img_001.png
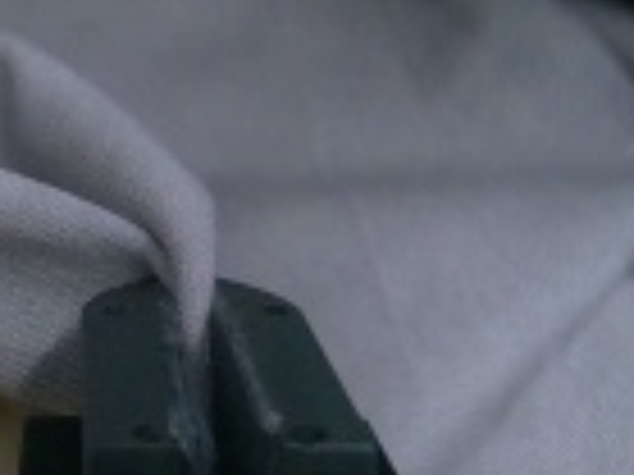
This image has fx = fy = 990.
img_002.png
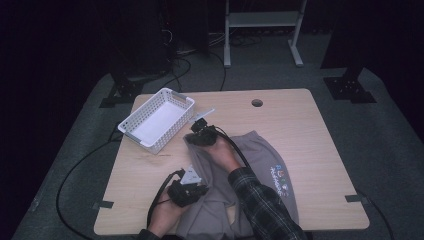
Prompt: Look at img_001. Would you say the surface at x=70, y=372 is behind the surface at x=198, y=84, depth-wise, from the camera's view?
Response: No.

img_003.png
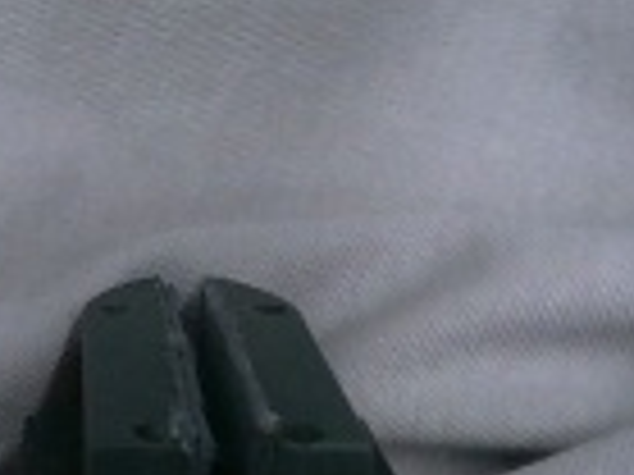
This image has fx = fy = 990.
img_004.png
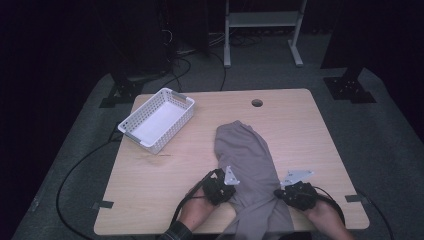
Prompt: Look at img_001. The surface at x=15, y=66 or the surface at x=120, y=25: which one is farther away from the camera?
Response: The surface at x=120, y=25.

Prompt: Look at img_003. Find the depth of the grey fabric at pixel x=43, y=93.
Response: 11.5 cm.

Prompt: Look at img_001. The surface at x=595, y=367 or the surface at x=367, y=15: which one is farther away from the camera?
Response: The surface at x=367, y=15.

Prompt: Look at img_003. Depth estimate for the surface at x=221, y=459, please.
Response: 8.3 cm.

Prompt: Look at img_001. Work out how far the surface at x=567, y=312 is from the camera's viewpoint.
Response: 13.9 cm.

